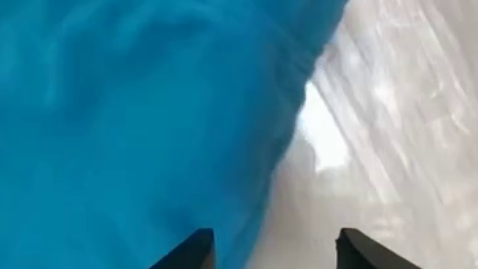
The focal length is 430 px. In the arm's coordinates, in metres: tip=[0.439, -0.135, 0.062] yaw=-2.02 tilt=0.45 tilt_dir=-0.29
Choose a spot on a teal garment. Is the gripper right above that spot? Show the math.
Teal garment: pixel (70, 130)
Spot straight below the gripper: (272, 237)
Error right in the image ≈ -0.069 m
Error up in the image ≈ 0.037 m
Image right, in the arm's axes = (cos(yaw), sin(yaw)) = (cos(-2.02), sin(-2.02)) = (-0.434, -0.901)
Image up, in the arm's axes = (-sin(yaw), cos(yaw)) = (0.901, -0.434)
Move = error right × image right + error up × image up = -0.069 × (-0.434, -0.901) + 0.037 × (0.901, -0.434) = (0.063, 0.046) m
New position = tip + move = (0.439, -0.135) + (0.063, 0.046) = (0.502, -0.089) m
Distance to move = √(0.063² + 0.046²) = 0.078 m
Lined up (within 0.02 m)? 0.078 ≥ 0.02, so no
